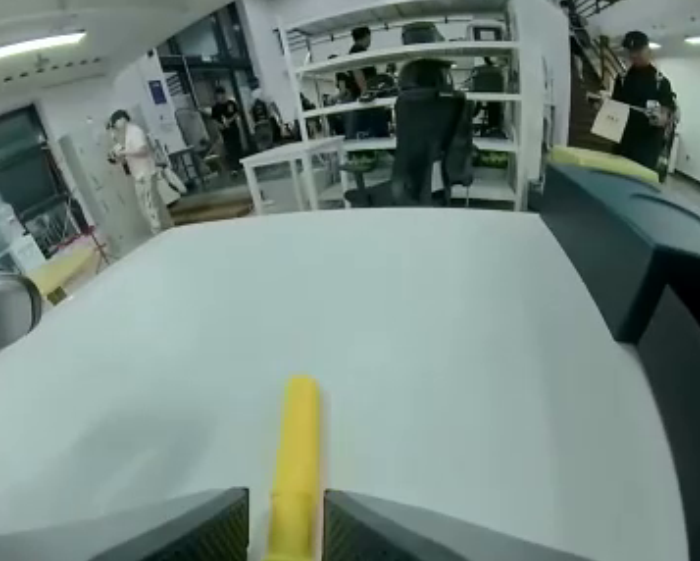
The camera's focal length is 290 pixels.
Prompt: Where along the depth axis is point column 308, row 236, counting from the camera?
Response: 373 millimeters.

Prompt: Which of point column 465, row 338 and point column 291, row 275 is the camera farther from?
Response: Point column 291, row 275.

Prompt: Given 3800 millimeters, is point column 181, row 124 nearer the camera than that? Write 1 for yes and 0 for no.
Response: 0

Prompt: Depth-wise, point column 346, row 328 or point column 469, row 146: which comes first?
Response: Point column 346, row 328.

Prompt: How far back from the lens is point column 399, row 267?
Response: 279 millimeters.

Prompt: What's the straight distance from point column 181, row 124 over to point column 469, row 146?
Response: 5186 millimeters.

